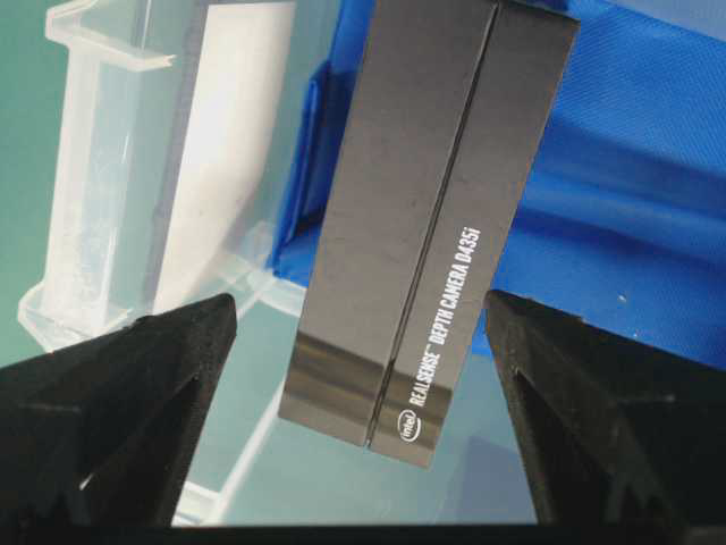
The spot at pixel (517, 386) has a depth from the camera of fourteen centimetres.
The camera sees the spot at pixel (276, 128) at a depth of twenty-six centimetres.
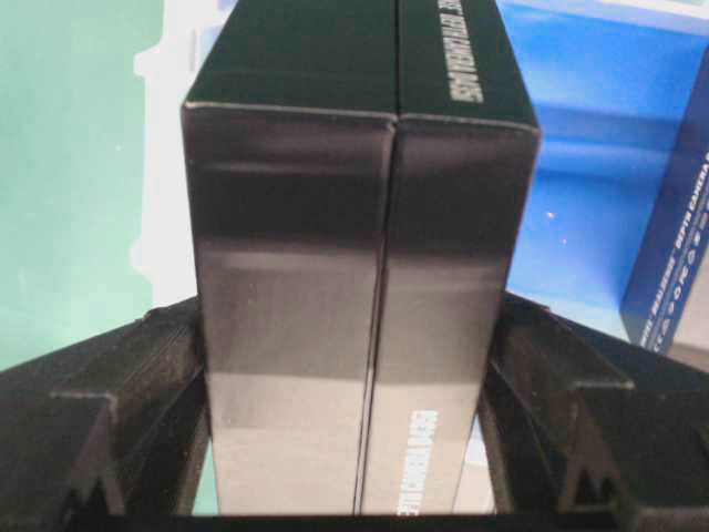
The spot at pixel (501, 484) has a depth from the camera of thirteen centimetres.
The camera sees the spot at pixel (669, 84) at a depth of thirty-five centimetres.
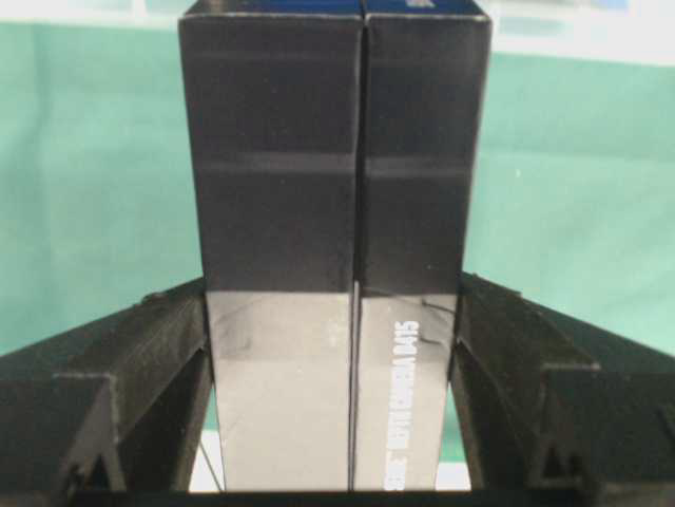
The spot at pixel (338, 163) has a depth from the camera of thirteen centimetres.
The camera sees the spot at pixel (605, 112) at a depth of forty centimetres.
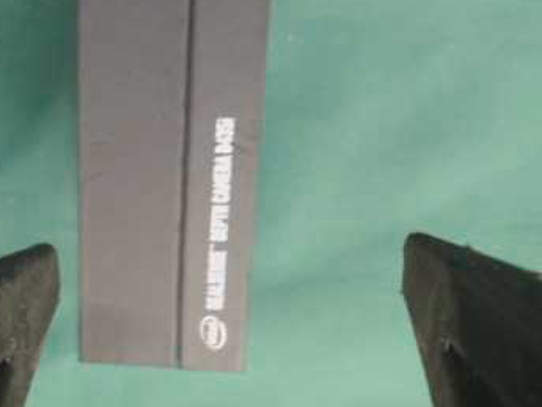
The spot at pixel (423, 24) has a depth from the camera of thirty-seven centimetres.
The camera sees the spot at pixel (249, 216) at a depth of thirty centimetres.
